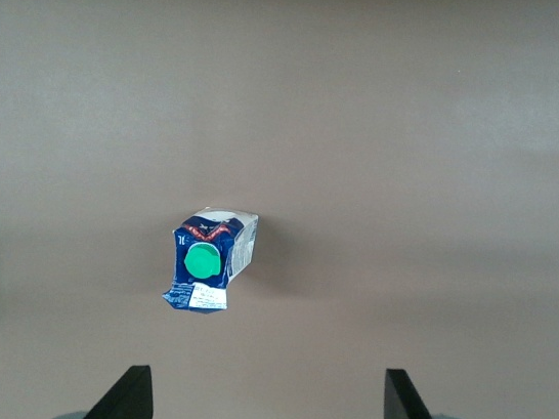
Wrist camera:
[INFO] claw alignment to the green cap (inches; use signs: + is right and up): -3.0, 0.5
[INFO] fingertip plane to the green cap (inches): 8.3
